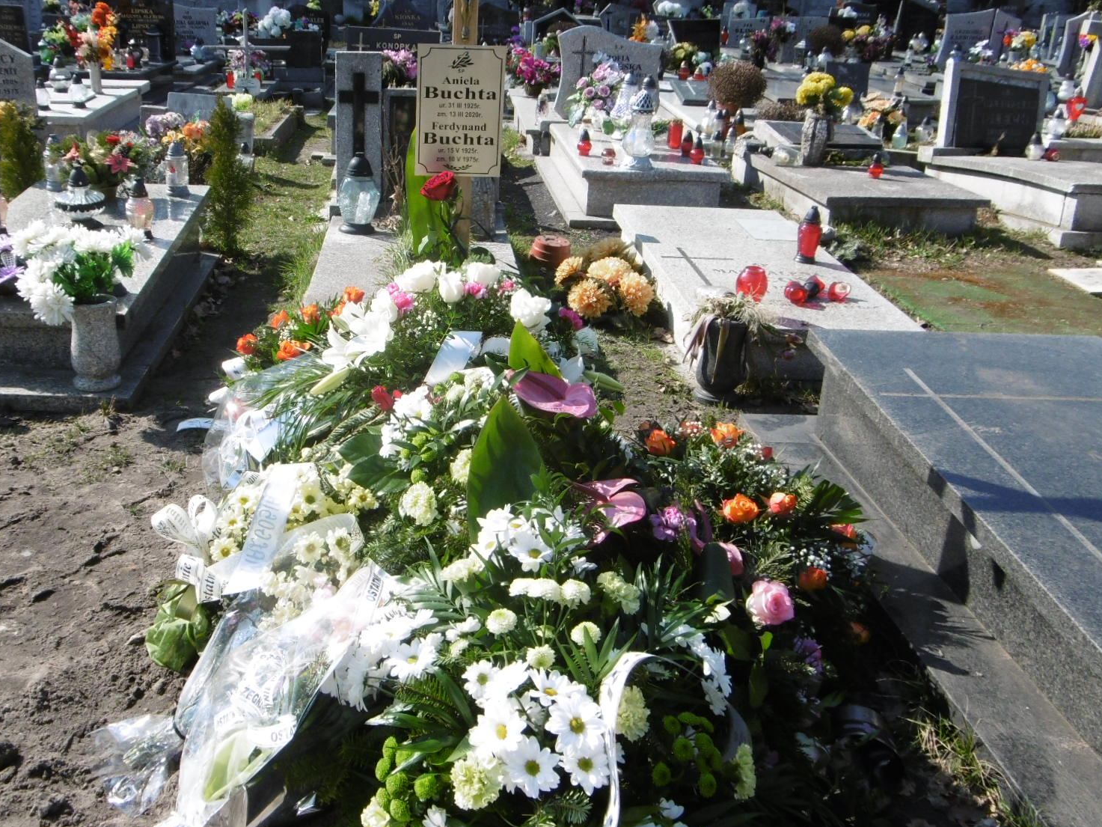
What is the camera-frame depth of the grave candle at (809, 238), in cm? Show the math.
Edges: (814, 205), (804, 263)
Physical size across the line of sight: about 25.9 cm
Size in the image = sqrt((814 - 804)^2 + (263 - 205)^2) = 59 px
Focal length: about 1060 px
Depth = focal length * physical size / size in the image = 1060 * 25.9 / 59 = 465.3 cm
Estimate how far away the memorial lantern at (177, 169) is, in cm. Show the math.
Edges: (174, 141), (176, 197)
Physical size across the line of sight: about 26.0 cm
Size in the image = sqrt((176 - 174)^2 + (197 - 141)^2) = 56 px
Depth = focal length * physical size / size in the image = 1060 * 26.0 / 56 = 492.1 cm
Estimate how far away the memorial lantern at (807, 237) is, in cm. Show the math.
Edges: (814, 205), (804, 263)
Physical size across the line of sight: about 25.9 cm
Size in the image = sqrt((814 - 804)^2 + (263 - 205)^2) = 59 px
Depth = focal length * physical size / size in the image = 1060 * 25.9 / 59 = 465.3 cm
